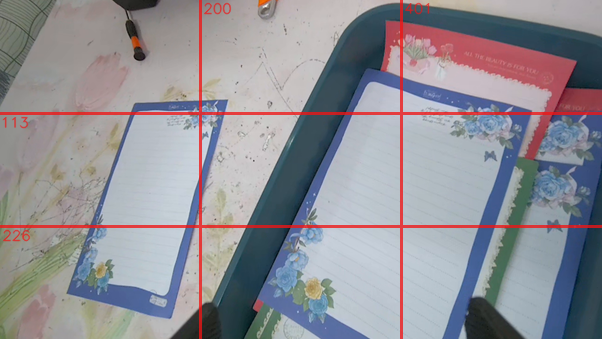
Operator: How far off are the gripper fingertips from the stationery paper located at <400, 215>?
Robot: 20.9 centimetres
